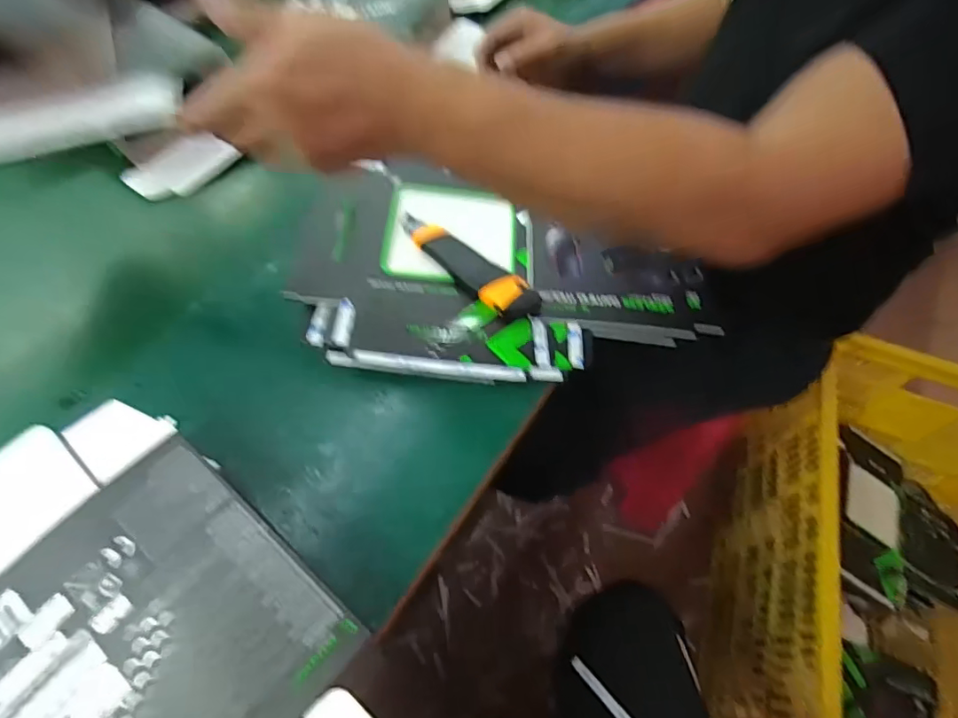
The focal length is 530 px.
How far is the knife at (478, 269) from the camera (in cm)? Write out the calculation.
Edge pixels: (402, 222), (537, 315)
Physical span parallel to the image plane ≈ 15.7 cm
Span in pixels = sqrt((537 - 402)^2 + (315 - 222)^2) = 164 px
Depth = focal length * physical span / span in pixels = 530 * 15.7 / 164 = 50.7 cm
